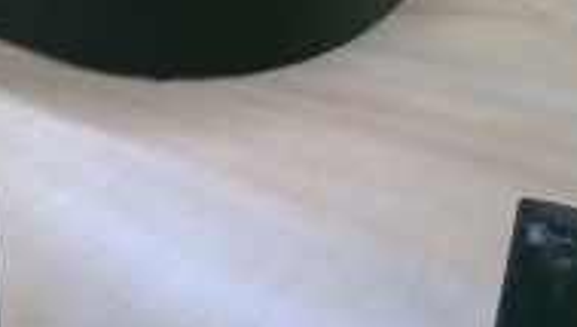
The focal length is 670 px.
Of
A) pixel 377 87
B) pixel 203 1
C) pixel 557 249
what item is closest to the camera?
pixel 557 249

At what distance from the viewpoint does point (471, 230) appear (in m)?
0.148

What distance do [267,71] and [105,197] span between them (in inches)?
2.13

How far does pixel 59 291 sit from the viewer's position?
12.6 cm

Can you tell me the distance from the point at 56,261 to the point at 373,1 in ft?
0.333

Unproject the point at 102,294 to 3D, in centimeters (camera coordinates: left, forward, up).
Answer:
(3.7, 12.7, -2.6)

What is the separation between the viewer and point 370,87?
17.1 cm

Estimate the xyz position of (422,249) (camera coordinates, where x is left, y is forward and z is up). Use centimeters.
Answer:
(-2.8, 14.4, -1.8)

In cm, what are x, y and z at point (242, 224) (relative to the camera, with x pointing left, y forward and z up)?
(1.0, 14.1, -1.3)

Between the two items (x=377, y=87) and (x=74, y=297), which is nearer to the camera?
(x=74, y=297)

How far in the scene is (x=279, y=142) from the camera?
157mm

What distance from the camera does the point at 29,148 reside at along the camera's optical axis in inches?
5.77

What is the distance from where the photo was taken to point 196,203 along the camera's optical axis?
14.3 centimetres

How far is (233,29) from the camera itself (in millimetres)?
156

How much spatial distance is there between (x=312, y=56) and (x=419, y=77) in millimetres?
27

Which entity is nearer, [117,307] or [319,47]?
[117,307]

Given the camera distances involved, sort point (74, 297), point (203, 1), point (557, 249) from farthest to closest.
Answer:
1. point (203, 1)
2. point (74, 297)
3. point (557, 249)

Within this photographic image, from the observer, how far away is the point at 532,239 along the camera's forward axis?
3.68 inches

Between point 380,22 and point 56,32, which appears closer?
point 56,32

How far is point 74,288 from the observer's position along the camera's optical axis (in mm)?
127

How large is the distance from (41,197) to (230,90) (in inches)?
2.10

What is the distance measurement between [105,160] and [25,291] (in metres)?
0.036
